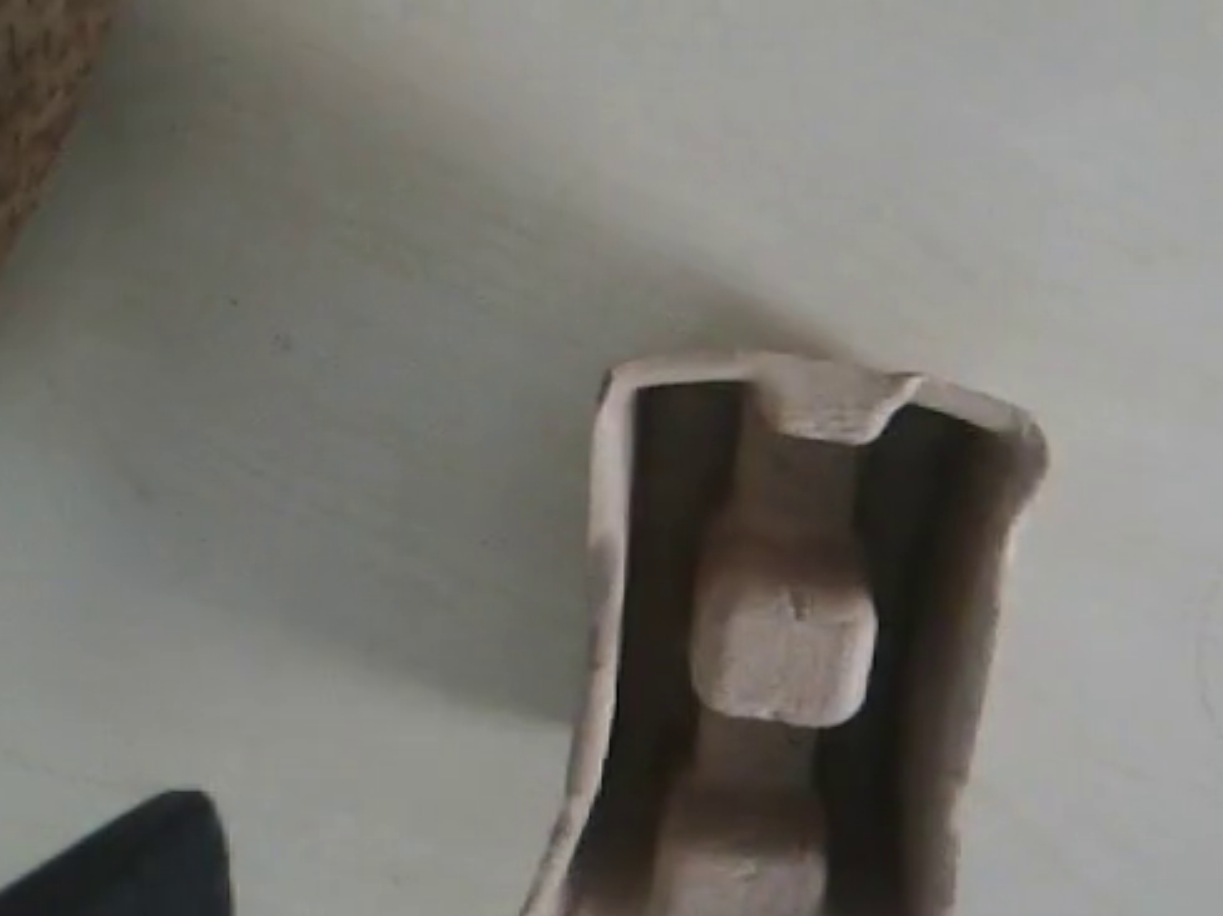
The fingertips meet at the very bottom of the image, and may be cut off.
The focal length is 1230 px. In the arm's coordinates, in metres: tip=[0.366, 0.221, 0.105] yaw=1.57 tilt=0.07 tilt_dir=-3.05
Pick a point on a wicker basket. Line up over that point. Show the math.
Wicker basket: at (8, 101)
Going straight down, the gripper lands at: (748, 650)
Error right in the picture ~ -0.101 m
Error up in the picture ~ 0.072 m
Picture right, in the arm's axes = (cos(yaw), sin(yaw)) = (cos(1.57), sin(1.57)) = (0.001, 1.000)
Picture up, in the arm's axes = (-sin(yaw), cos(yaw)) = (-1.000, 0.001)
Move = error right * picture right + error up * picture up = -0.101 * (0.001, 1.000) + 0.072 * (-1.000, 0.001) = (-0.072, -0.101) m
Goal = tip + move = (0.366, 0.221) + (-0.072, -0.101) = (0.294, 0.120) m
Length of the move = sqrt((-0.072)**2 + (-0.101)**2) = 0.124 m
Lined up before moving (within 0.02 m)? 0.124 >= 0.02, so no
